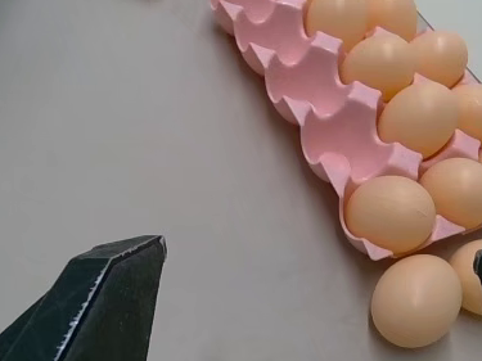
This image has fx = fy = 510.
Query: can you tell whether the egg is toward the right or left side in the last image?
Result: Right
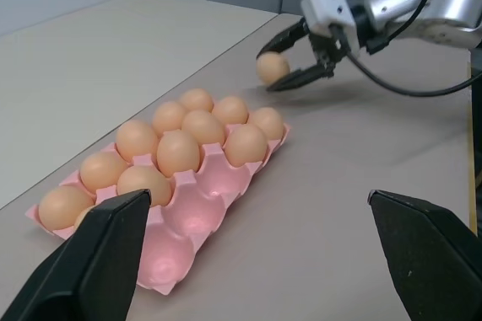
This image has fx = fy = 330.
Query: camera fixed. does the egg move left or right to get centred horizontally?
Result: Right
